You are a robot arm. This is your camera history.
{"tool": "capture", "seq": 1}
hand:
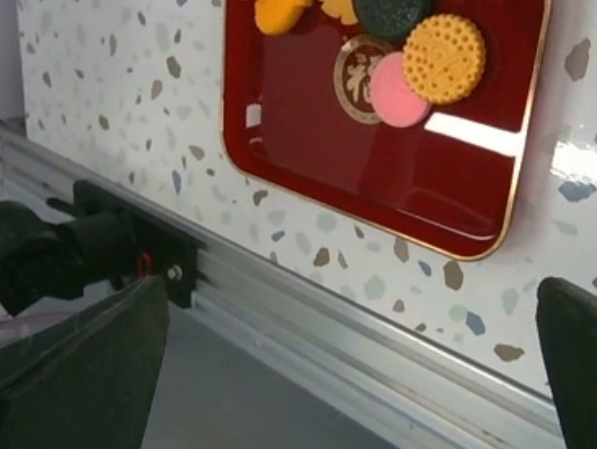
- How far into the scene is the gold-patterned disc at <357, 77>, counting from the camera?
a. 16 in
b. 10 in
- a
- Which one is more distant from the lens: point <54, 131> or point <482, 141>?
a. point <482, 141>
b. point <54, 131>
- b
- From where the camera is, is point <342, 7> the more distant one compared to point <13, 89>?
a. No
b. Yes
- a
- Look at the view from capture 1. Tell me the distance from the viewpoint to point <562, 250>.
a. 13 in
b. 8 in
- a
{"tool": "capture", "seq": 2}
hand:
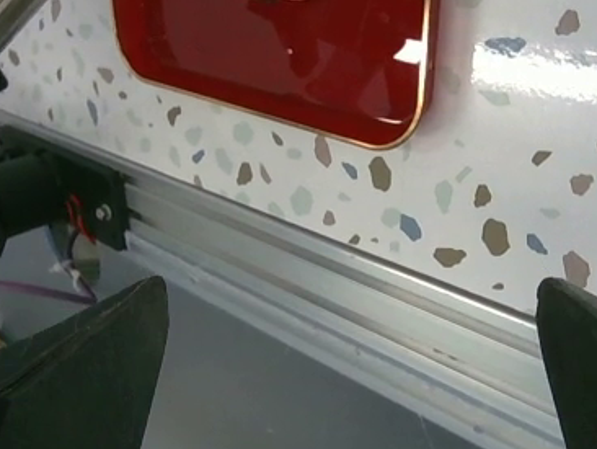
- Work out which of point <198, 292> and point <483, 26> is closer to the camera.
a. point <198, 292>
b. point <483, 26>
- b
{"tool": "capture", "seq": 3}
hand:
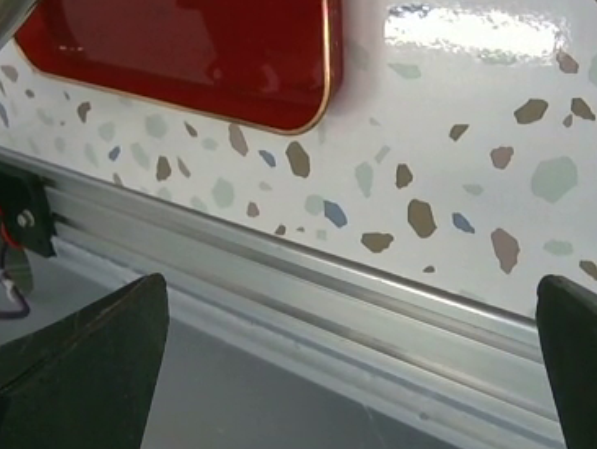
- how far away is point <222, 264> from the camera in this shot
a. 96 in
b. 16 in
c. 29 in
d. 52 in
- b
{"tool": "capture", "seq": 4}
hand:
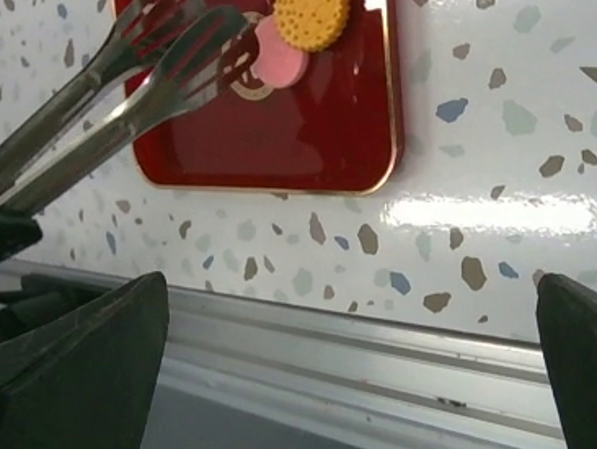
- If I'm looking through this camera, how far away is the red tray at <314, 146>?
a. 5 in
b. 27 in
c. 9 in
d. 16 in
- d
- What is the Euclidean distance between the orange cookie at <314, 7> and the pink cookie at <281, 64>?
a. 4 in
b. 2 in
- b
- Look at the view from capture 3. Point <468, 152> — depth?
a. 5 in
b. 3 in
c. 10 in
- c
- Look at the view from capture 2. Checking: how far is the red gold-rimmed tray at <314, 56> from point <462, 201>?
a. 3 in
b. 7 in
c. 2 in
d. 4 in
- d
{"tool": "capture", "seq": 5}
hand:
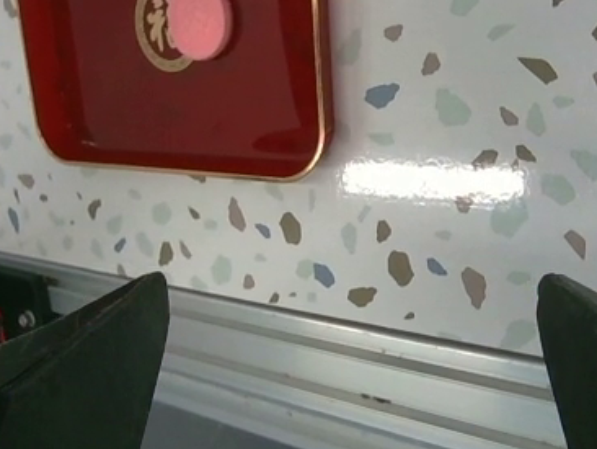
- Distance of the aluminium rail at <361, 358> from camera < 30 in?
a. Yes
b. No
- a
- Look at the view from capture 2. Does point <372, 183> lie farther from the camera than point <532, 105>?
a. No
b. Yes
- b
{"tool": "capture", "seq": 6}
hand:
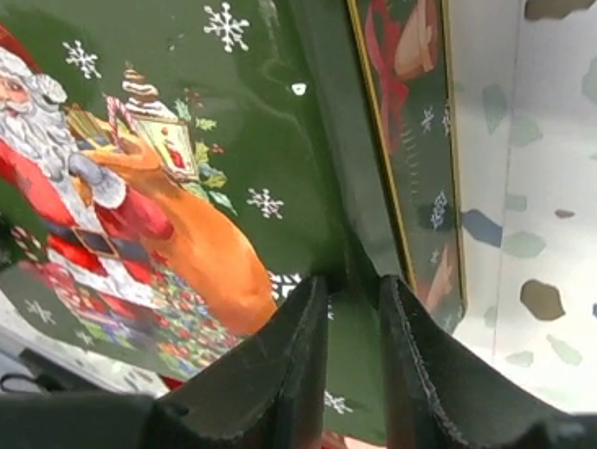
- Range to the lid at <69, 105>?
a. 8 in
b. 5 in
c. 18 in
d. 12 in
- b
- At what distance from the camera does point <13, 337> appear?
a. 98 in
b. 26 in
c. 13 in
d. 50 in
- b
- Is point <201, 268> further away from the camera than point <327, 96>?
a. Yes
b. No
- a
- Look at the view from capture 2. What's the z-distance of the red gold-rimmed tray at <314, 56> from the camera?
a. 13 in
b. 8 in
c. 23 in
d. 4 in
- a
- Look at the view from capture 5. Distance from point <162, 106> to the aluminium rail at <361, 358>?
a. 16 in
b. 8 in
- b
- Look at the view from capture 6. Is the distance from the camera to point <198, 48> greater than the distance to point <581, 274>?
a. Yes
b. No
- b
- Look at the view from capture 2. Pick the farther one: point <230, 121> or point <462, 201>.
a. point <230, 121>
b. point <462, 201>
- a
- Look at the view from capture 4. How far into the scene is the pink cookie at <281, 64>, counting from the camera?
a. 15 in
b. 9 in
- a
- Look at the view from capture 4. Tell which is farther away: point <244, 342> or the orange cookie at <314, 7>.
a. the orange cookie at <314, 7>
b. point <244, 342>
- b
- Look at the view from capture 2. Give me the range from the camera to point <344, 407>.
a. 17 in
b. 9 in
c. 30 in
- a
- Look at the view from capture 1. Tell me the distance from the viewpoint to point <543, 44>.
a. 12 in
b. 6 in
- a
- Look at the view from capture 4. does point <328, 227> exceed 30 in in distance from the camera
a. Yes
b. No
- b
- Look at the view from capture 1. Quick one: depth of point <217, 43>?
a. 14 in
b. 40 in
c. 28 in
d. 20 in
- d
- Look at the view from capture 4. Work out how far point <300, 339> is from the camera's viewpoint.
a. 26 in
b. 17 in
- b
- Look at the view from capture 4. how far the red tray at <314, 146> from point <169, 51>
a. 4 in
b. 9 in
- a
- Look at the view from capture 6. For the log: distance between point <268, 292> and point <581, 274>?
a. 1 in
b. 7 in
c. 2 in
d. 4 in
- d
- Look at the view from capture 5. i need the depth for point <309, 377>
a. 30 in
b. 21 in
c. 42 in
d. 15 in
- d
